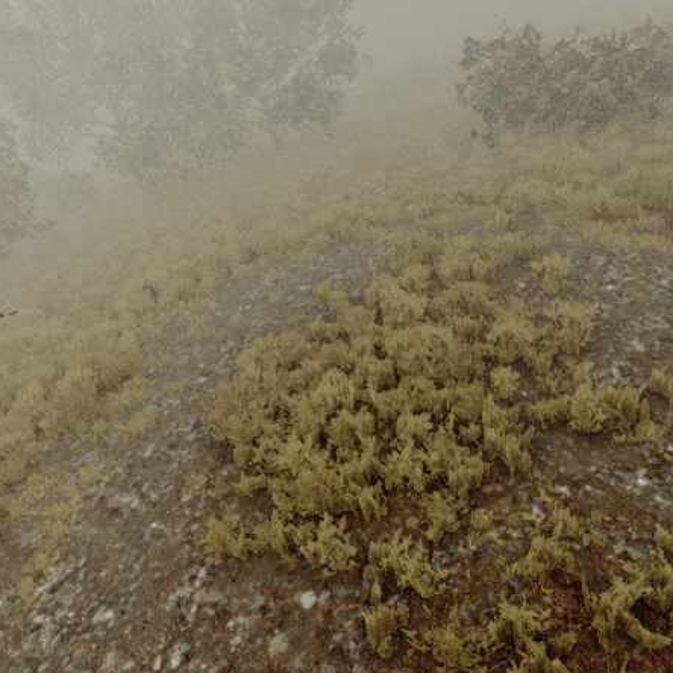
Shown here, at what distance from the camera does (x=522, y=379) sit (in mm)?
6775

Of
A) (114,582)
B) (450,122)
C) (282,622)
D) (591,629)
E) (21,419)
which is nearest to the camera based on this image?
(591,629)

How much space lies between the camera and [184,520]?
235 inches

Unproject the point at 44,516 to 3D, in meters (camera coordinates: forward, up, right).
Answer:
(6.56, -2.41, -3.96)

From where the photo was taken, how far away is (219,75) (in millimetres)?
21493

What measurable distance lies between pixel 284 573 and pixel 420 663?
1545 millimetres

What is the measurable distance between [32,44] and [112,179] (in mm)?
12565

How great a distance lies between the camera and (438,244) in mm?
10391

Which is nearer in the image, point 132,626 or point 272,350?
point 132,626

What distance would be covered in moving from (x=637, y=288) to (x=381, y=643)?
672 cm

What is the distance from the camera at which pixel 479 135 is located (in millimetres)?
17104

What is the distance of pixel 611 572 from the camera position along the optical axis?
4.18 metres

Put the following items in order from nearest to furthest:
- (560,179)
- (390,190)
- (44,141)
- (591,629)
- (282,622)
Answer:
(591,629), (282,622), (560,179), (390,190), (44,141)

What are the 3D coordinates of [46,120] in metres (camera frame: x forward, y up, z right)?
(23.52, 11.19, -14.98)

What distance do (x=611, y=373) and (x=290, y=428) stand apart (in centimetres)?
431

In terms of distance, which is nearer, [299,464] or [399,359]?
[299,464]

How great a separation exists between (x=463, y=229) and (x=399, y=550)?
870 centimetres

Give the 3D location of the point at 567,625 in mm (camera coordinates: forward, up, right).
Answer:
(4217, -2317, 1861)

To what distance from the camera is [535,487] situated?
17.5 feet

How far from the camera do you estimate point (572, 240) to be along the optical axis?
9.90m

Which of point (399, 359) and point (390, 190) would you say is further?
point (390, 190)

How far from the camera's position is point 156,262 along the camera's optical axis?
1306 cm
